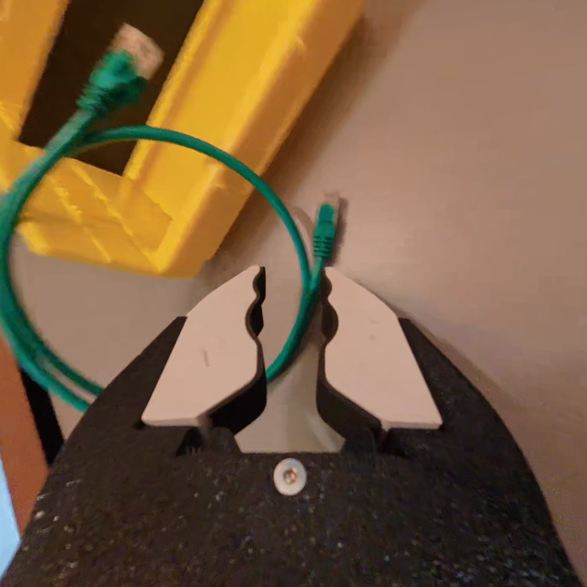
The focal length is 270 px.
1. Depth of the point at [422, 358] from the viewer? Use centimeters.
Approx. 7.8 centimeters.
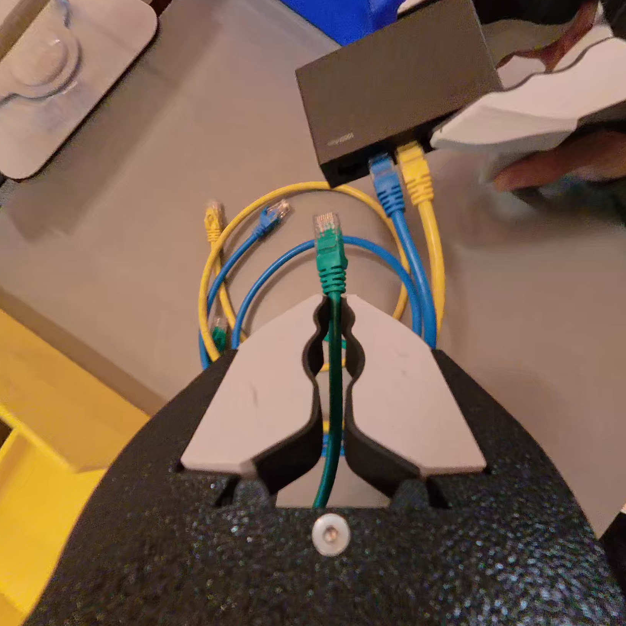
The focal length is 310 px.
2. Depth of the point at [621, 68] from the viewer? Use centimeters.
Approx. 12.1 centimeters.
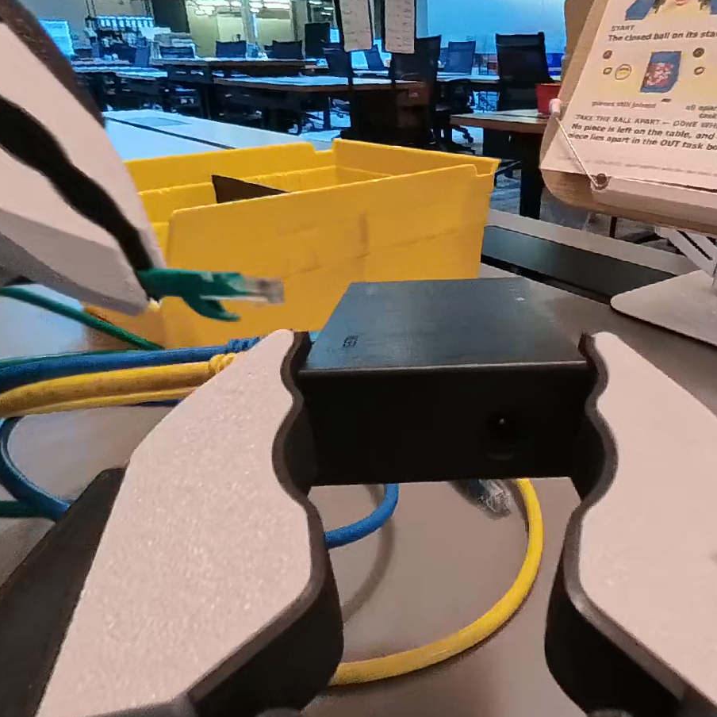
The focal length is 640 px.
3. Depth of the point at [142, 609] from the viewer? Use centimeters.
Approx. 7.4 centimeters.
